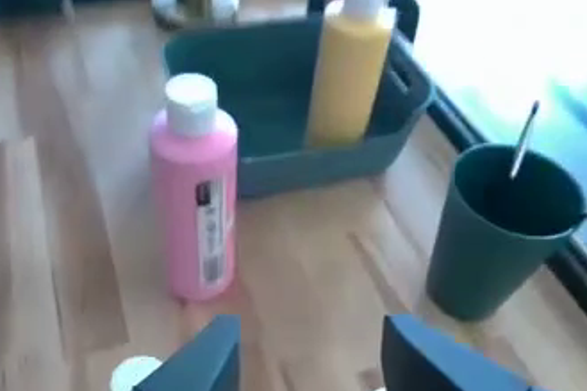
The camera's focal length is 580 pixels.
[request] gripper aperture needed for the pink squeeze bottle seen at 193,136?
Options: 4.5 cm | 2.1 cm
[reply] 4.5 cm
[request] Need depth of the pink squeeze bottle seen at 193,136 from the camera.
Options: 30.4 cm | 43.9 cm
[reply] 30.4 cm
